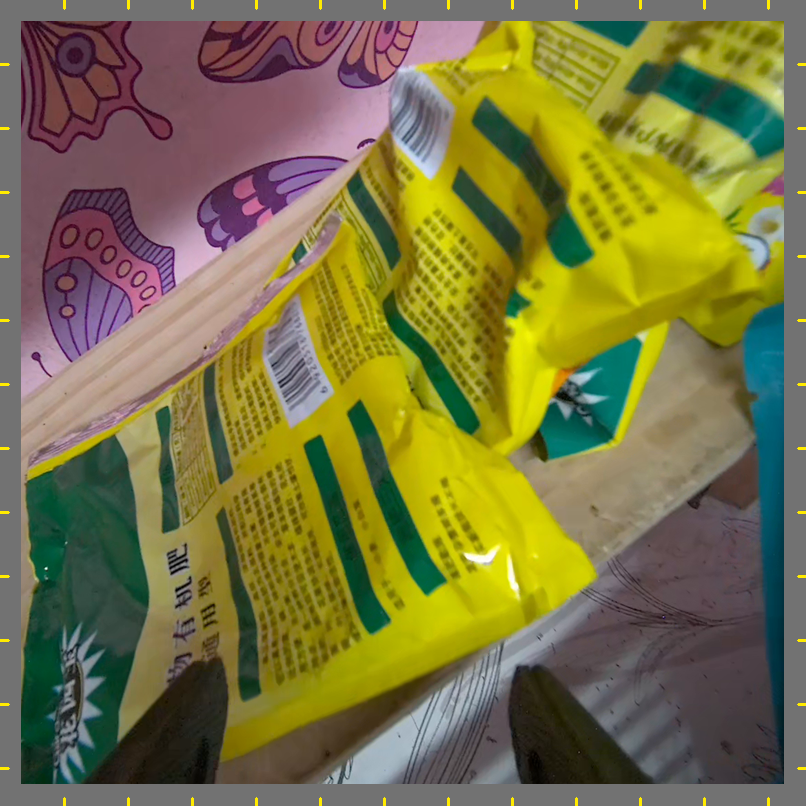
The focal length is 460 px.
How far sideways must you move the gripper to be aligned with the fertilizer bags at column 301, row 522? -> Left by 0.6 inches
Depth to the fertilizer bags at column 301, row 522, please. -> About 4.2 inches
